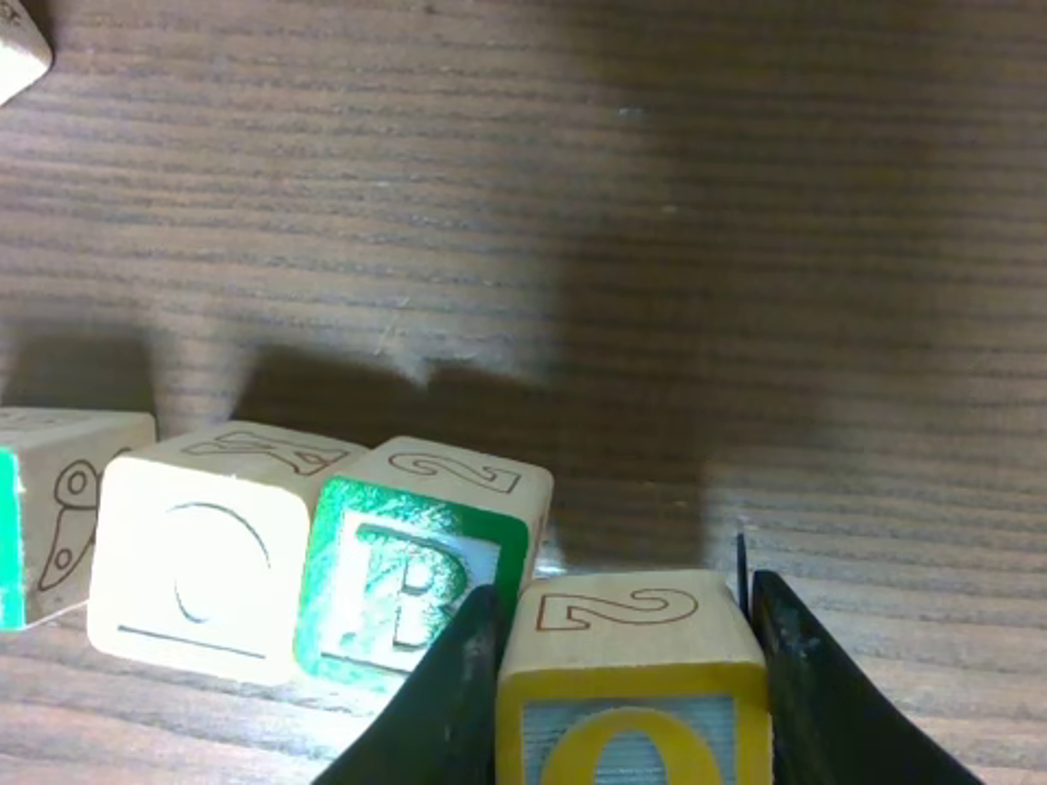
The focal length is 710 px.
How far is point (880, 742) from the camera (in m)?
0.06
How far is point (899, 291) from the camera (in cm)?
12.3
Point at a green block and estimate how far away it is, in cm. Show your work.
Position in the image: (408, 548)
Edges: (384, 689), (430, 498)
Size in the image = sqrt((430 - 384)^2 + (689 - 498)^2) = 196 px
Physical size: about 2.9 cm
Depth = focal length * physical size / size in the image = 710 * 2.9 / 196 = 10.5 cm
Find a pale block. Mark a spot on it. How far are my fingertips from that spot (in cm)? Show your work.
Where the fingertips would meet: pixel (611, 649), depth: about 9.5 cm
Pale block: pixel (210, 493), depth: about 9.9 cm
Forward = object depth - fingertip depth = 9.9 - 9.5 = 0.4 cm
Right of the fingertips: about -5.6 cm
Down from the fingertips: about -2.0 cm
Total distance = sqrt(forward^2 + right^2 + down^2) = sqrt(0.4^2 + (-5.6)^2 + (-2.0)^2) = 6.0 cm
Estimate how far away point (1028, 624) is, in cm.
12.9
